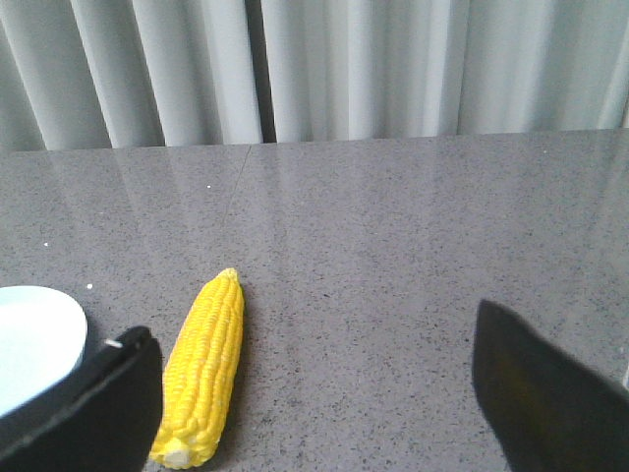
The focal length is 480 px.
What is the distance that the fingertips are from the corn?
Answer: 22.4 cm.
